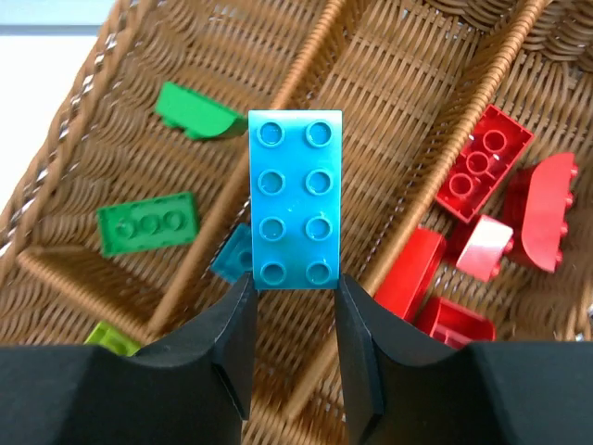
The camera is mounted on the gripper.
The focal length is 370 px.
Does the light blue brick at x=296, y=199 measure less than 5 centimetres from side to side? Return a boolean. true
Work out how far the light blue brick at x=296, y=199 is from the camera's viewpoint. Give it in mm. about 128 millimetres
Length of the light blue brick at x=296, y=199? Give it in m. about 0.063 metres
